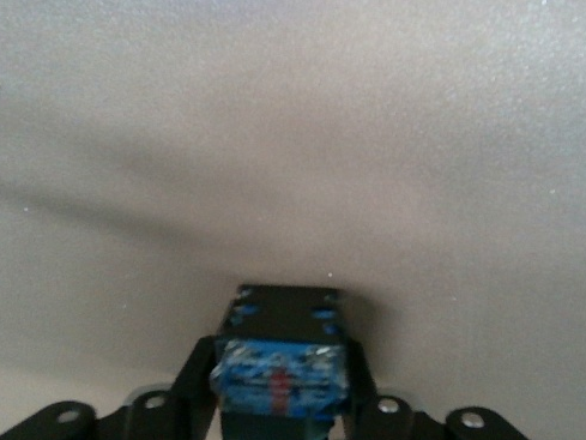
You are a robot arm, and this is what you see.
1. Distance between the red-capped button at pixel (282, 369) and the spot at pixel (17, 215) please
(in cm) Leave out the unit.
9.3
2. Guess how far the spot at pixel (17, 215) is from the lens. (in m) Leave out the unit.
0.144
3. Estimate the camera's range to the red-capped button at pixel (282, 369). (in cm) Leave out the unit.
12.4
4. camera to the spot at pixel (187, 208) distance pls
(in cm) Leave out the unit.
13.8
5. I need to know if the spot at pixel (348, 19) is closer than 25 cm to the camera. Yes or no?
Yes
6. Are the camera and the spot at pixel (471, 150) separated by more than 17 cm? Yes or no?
No
